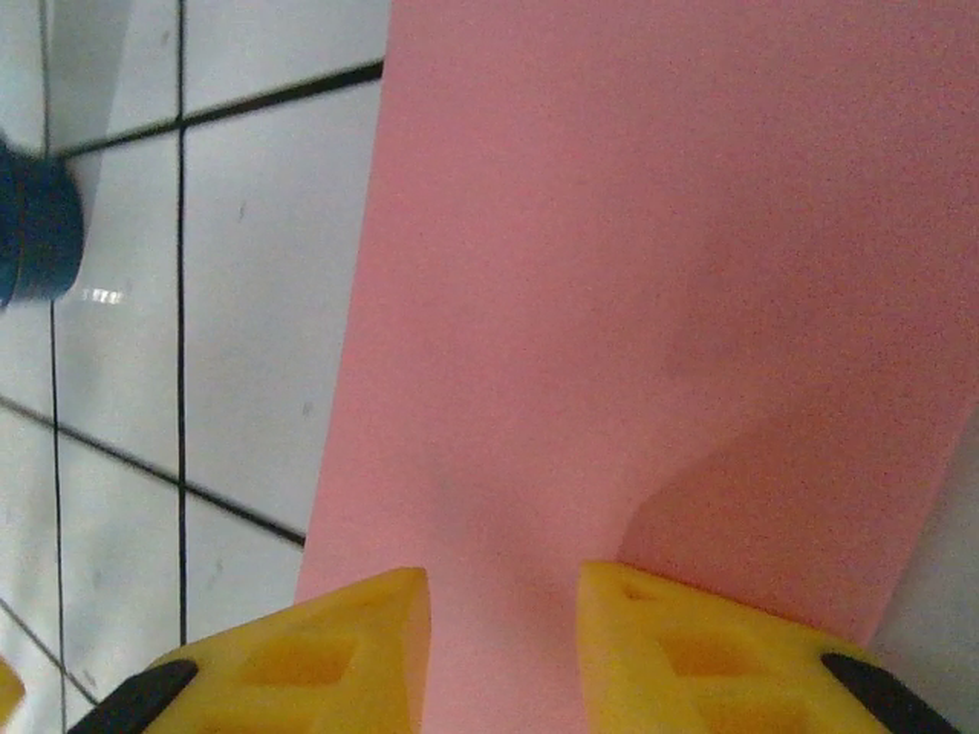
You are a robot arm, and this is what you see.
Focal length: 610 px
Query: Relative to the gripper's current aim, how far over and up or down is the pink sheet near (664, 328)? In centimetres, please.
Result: 2.3 centimetres right, 4.0 centimetres up
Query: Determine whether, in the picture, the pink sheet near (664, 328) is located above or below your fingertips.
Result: above
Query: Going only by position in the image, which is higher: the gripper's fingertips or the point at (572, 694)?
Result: the gripper's fingertips
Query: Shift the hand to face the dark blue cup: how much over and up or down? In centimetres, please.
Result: 14.8 centimetres left, 2.8 centimetres up
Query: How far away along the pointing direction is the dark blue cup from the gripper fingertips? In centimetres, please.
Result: about 12.7 centimetres
